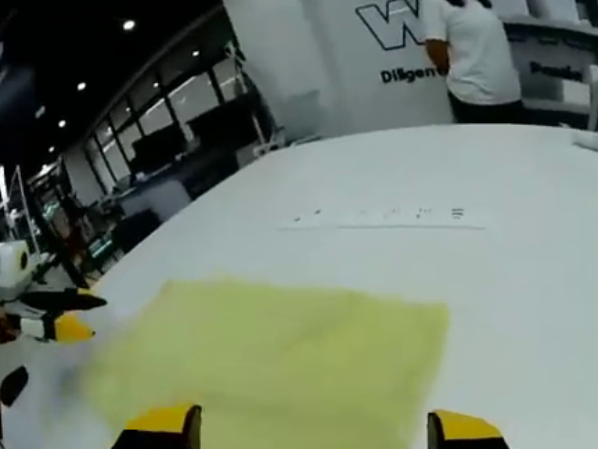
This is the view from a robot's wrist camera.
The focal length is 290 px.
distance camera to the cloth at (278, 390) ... 18.4 centimeters
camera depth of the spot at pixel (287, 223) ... 45.6 centimeters
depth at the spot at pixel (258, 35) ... 213.2 centimeters
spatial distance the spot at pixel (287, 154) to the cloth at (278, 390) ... 88.1 centimeters
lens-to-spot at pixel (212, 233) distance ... 53.7 centimeters
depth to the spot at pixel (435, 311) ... 20.6 centimeters
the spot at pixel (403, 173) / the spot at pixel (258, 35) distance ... 232.5 centimeters
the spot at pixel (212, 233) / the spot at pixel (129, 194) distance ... 235.7 centimeters
